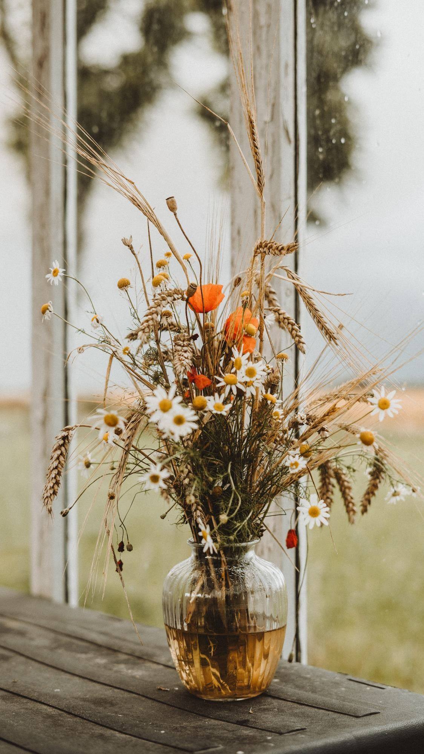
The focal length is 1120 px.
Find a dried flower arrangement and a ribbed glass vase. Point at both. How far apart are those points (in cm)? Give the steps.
Dried flower arrangement: pixel (220, 385), depth ≈ 112.8 cm
Ribbed glass vase: pixel (225, 621), depth ≈ 113.9 cm
Offset across the image ≈ 23.9 cm
Depth offset = 113.9 − 112.8 = 1.1 cm
Straight-line distance = √(offset across the image² + depth offset²) = √(23.9² + 1.1²) = 23.9 cm
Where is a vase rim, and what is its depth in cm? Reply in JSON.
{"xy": [224, 546], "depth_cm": 115.1}
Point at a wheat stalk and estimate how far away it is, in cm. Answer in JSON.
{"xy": [57, 466], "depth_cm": 109.7}
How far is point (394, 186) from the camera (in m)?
1.377
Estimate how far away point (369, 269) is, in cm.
139.7
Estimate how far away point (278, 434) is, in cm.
115.3
